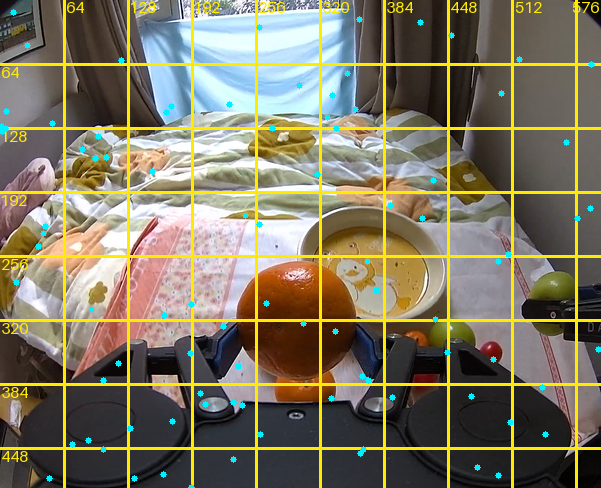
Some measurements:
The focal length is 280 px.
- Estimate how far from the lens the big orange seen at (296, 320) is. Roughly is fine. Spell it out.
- Twelve centimetres.
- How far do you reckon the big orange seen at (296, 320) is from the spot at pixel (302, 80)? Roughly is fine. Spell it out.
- One hundred fifty-four centimetres.
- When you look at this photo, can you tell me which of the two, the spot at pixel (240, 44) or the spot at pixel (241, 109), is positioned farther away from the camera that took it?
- The spot at pixel (241, 109).
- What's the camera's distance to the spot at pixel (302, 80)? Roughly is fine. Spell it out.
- One hundred twenty-nine centimetres.
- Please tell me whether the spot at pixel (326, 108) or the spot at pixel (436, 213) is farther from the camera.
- The spot at pixel (326, 108).
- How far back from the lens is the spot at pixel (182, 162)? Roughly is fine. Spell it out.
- Ninety-five centimetres.
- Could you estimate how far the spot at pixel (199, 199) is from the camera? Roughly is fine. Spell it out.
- Eighty-three centimetres.
